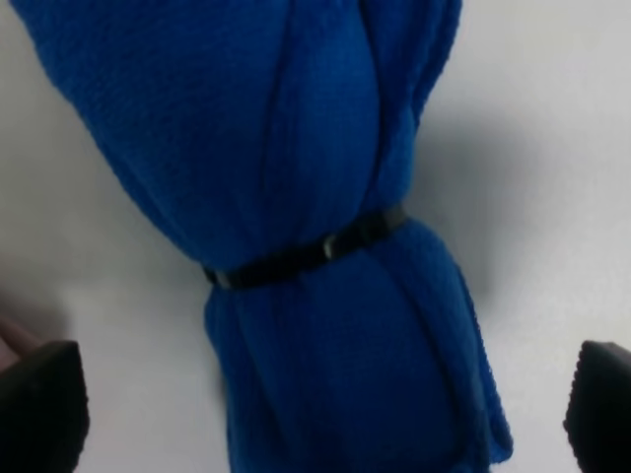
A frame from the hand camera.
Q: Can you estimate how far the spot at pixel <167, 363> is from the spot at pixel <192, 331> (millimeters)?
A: Roughly 10 millimeters
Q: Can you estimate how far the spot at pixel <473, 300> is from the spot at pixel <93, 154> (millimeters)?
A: Roughly 95 millimeters
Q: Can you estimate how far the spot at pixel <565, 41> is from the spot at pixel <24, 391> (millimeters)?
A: Roughly 128 millimeters
